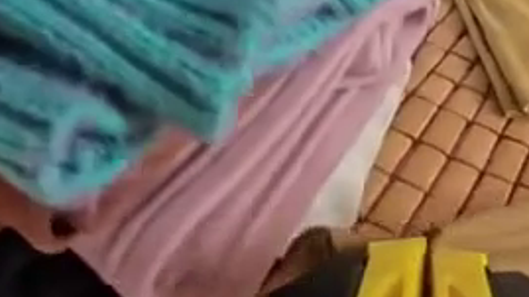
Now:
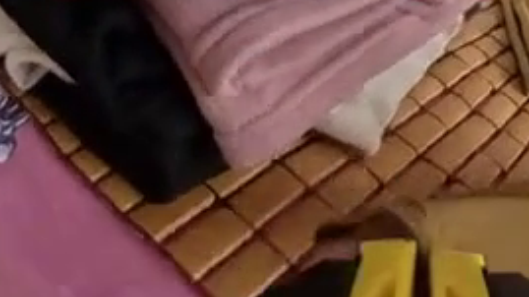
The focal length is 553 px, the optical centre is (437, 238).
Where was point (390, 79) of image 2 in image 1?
[347, 166]
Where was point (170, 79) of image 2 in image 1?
[96, 296]
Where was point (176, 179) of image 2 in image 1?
out of view
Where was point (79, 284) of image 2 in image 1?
out of view
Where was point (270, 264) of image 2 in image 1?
out of view
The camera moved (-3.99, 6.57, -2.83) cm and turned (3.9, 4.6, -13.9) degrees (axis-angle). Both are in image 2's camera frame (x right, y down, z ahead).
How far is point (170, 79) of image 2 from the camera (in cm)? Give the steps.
In image 1: (96, 296)
Lens distortion: too large to triangulate
Estimated depth ≈ 20.8 cm
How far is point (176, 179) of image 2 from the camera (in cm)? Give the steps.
In image 1: out of view, so can't triangulate
Estimated depth ≈ 23.1 cm
